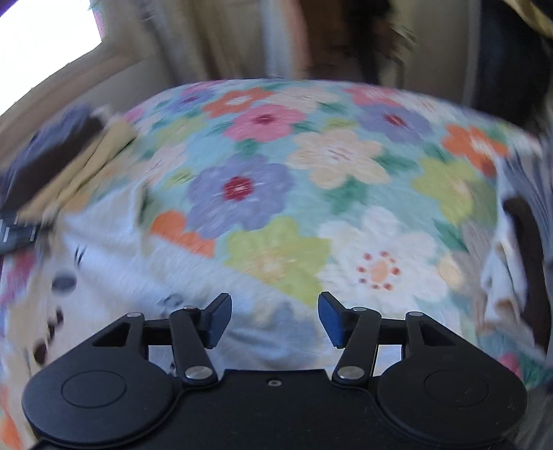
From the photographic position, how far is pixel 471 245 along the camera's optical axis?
0.23 metres

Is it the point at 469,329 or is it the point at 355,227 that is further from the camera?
the point at 355,227

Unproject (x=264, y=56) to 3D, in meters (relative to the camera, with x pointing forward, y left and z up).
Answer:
(1.127, 0.048, 0.985)

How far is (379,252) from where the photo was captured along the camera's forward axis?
0.25 metres

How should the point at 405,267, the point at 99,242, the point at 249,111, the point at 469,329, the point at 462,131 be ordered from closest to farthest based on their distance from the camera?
the point at 469,329 < the point at 405,267 < the point at 99,242 < the point at 462,131 < the point at 249,111

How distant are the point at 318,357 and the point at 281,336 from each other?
0.122ft

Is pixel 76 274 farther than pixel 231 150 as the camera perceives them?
No

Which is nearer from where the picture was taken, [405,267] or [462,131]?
[405,267]

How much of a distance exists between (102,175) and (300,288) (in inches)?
20.33

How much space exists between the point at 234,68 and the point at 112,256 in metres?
1.29

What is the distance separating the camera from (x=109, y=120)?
0.47m

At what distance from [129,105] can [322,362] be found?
4.630 feet

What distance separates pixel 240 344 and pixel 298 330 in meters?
0.05

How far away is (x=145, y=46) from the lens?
964 millimetres

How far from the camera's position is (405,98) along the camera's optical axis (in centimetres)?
47.0

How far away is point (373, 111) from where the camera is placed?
436mm

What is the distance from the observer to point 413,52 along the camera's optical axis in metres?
0.64

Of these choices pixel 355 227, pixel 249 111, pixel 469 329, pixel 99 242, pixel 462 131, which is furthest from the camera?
pixel 249 111

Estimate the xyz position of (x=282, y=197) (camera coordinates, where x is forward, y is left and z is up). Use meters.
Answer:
(0.319, -0.011, 0.054)

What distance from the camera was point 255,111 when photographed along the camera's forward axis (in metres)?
0.50

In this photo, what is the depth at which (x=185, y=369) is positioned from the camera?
5.7cm

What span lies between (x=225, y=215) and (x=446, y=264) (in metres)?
0.26

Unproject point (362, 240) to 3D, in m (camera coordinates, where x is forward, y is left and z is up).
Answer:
(0.262, -0.094, 0.000)
